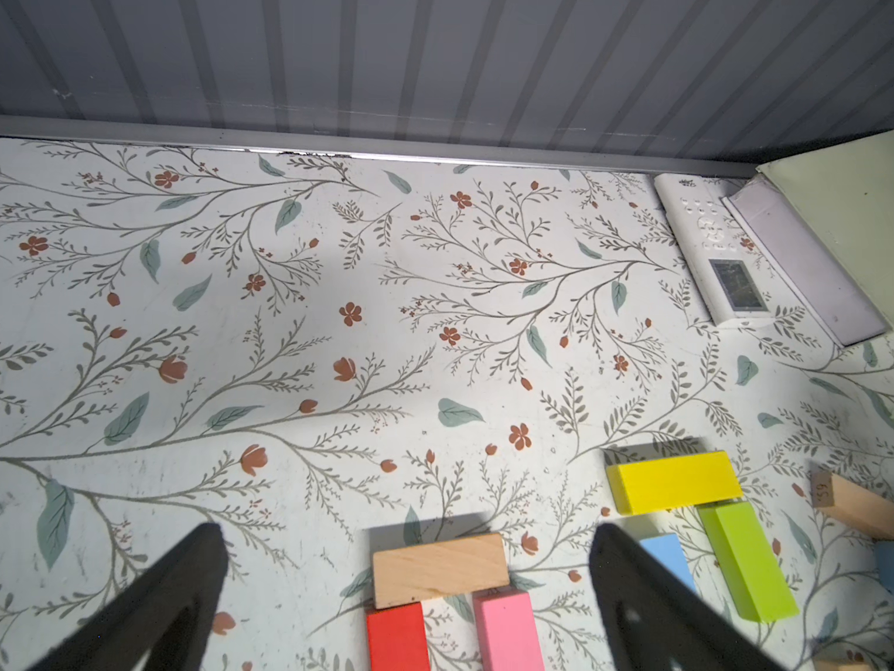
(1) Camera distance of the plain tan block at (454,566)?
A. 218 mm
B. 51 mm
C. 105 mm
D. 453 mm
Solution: A. 218 mm
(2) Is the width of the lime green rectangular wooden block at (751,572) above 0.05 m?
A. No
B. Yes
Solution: A. No
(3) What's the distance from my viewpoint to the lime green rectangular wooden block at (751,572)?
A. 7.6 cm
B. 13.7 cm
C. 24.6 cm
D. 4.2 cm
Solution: C. 24.6 cm
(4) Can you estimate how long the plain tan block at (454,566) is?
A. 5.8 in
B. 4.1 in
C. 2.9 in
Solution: C. 2.9 in
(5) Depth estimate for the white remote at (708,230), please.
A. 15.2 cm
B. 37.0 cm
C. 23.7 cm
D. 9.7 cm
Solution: B. 37.0 cm
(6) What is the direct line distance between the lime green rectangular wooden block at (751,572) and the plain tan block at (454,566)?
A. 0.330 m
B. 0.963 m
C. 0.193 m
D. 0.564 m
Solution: C. 0.193 m
